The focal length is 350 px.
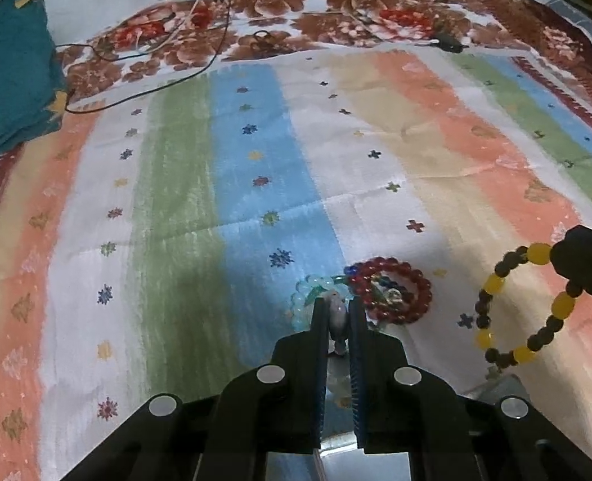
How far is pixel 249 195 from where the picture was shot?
15.39 inches

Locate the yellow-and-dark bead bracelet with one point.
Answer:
[523, 304]

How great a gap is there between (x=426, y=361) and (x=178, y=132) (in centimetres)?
44.3

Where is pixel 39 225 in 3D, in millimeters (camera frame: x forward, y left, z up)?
(377, 353, 16)

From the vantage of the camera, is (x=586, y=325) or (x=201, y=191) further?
(x=201, y=191)

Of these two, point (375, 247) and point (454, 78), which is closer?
point (375, 247)

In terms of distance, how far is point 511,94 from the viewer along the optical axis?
538mm

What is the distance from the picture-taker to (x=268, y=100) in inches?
20.39

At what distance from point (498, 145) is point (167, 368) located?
1.634 feet

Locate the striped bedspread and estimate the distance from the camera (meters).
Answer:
(388,169), 0.400 meters

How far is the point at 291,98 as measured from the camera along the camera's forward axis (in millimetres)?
519

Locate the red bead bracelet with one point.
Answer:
[397,293]

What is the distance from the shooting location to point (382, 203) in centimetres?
36.7

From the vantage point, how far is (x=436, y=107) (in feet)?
1.619

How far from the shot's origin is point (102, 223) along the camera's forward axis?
1.222ft

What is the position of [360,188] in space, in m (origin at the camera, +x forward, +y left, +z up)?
(0.384, -0.073, 0.059)

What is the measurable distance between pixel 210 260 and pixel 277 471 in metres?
0.205

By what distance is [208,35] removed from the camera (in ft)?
2.282

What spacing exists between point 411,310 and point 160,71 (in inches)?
25.89

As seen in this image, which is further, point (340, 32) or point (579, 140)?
point (340, 32)
